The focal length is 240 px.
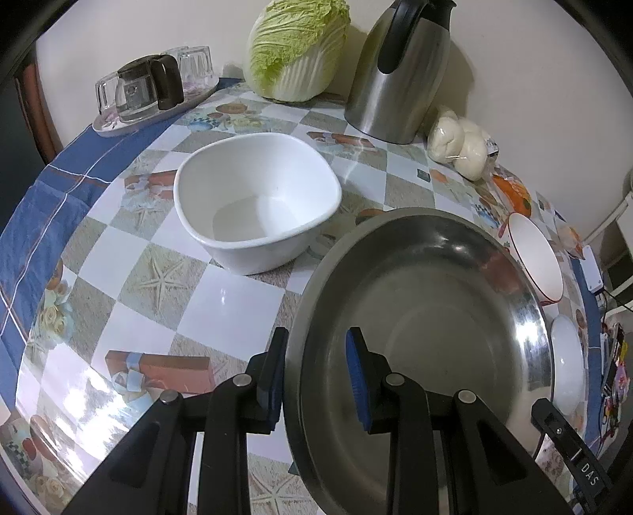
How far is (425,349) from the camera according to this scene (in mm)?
148

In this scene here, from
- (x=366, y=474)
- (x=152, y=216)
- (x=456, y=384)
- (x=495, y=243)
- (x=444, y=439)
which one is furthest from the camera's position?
(x=152, y=216)

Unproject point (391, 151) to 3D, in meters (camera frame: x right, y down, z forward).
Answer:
(0.108, -0.172, 0.306)

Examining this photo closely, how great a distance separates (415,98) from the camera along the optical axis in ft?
0.855

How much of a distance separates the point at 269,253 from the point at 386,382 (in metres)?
0.099

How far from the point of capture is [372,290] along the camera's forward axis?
15.4cm

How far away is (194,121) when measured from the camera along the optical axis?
10.77 inches

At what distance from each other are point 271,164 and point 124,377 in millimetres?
209

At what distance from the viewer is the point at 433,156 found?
12.29 inches

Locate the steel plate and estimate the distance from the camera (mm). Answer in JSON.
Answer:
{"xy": [427, 340], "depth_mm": 151}

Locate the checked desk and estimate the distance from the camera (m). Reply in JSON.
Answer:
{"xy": [222, 300], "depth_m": 0.169}

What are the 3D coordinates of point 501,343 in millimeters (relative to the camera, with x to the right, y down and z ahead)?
(159, 61, 156)

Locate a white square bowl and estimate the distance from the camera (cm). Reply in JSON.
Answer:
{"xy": [256, 202], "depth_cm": 21.5}

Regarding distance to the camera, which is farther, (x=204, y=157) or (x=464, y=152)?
(x=464, y=152)

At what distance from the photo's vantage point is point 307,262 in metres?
0.198

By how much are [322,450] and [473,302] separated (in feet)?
0.527

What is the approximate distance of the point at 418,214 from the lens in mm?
156

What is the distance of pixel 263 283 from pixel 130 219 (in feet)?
0.511

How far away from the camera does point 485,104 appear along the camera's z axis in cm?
30.1

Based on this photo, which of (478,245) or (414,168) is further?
(414,168)
